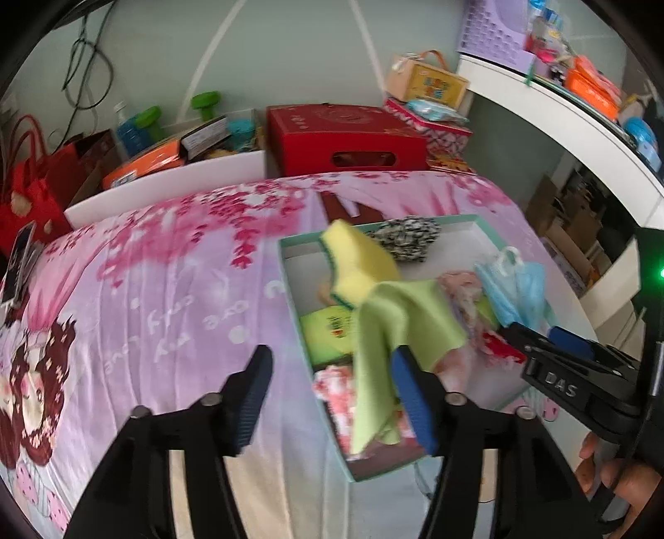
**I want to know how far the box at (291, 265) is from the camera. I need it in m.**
0.270

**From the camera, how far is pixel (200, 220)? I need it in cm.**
30.0

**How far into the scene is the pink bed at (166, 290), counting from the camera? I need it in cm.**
23.4

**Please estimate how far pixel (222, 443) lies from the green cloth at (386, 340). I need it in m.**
0.114

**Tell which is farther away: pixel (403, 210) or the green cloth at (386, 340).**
pixel (403, 210)

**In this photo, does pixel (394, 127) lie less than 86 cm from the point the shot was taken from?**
yes

